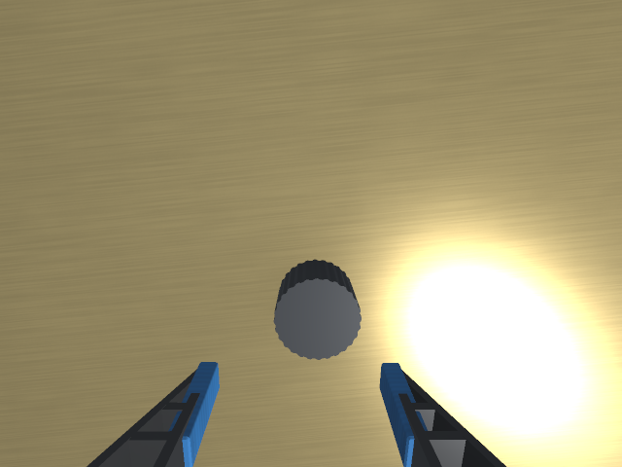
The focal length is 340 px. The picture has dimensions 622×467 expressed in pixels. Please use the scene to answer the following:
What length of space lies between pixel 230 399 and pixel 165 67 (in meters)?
0.187

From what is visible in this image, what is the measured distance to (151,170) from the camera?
0.179 m

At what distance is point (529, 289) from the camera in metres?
0.196

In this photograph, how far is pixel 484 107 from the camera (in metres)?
0.175

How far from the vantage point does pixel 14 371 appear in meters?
0.203

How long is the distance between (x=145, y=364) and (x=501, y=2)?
269 millimetres

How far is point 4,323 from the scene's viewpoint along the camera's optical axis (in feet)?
0.645

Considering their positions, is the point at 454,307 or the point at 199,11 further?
the point at 454,307

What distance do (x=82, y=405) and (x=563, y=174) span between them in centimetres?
30.4

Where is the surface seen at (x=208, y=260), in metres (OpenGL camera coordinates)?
(-0.056, -0.015, -0.190)

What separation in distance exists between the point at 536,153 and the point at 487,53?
2.24 inches

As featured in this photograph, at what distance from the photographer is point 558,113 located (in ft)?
0.577

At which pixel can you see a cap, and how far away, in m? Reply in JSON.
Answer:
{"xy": [317, 310], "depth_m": 0.164}

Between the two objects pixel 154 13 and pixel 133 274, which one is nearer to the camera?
pixel 154 13

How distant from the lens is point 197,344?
20.1 cm

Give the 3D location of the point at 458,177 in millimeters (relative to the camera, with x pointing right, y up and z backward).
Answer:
(78, 30, -182)

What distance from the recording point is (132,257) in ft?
0.621

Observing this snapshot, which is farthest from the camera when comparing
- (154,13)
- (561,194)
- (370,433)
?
(370,433)
